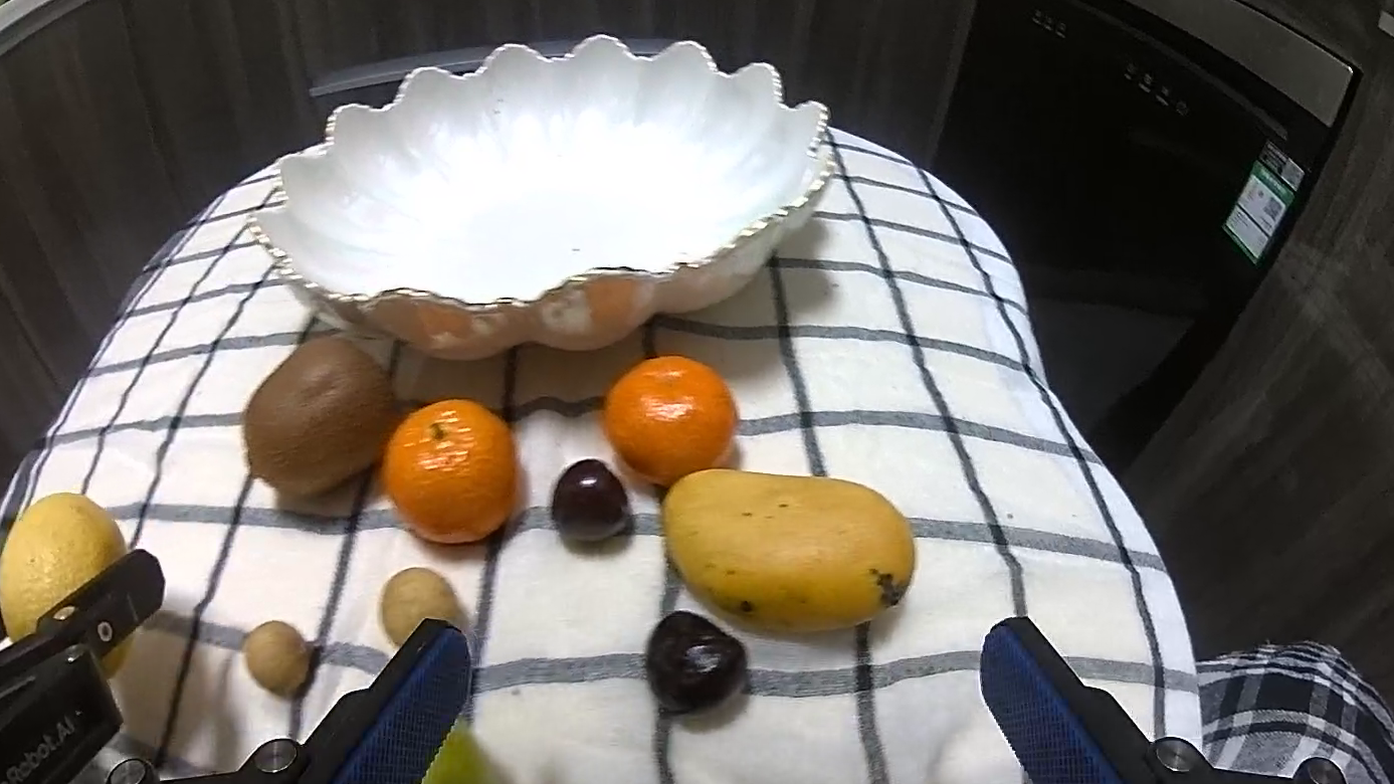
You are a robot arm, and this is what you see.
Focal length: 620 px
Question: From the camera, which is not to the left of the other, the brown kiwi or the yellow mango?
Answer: the yellow mango

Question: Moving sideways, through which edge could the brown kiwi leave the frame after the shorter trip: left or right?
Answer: left

